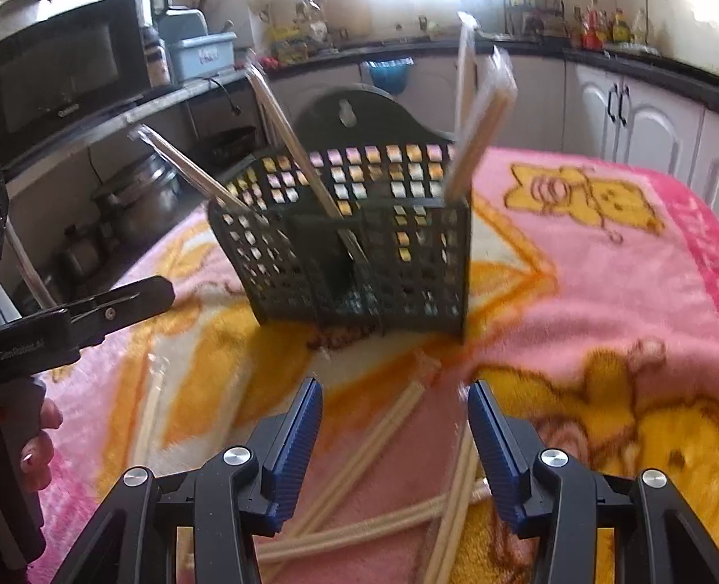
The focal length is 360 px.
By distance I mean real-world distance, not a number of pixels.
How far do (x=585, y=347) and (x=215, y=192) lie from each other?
0.27m

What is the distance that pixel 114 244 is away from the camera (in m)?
0.83

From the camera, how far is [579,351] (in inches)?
7.97

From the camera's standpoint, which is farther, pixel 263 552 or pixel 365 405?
pixel 365 405

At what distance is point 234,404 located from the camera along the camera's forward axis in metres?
0.23

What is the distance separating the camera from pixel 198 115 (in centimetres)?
138.2

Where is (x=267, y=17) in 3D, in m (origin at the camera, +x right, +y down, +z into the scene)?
(-0.525, -1.434, 1.421)

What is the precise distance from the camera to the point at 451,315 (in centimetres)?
23.2

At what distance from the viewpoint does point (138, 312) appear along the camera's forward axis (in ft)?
0.47

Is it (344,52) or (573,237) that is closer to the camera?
(573,237)

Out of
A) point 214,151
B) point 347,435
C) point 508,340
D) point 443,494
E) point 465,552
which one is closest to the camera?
point 465,552

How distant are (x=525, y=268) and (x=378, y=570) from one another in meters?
0.26

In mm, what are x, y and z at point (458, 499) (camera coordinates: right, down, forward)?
(48, 105, 153)

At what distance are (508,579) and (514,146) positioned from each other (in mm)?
1507

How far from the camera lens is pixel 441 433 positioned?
0.19 m

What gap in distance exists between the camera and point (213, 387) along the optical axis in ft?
0.81

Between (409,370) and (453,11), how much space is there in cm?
190.4

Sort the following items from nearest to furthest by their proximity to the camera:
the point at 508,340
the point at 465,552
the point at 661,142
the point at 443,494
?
the point at 465,552 < the point at 443,494 < the point at 508,340 < the point at 661,142

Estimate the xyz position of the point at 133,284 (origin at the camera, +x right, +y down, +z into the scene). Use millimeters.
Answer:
(-110, -4, 148)

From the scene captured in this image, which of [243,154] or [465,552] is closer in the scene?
[465,552]

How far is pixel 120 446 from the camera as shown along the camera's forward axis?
0.21 m

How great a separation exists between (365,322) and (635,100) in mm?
1004

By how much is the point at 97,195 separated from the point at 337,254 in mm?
848
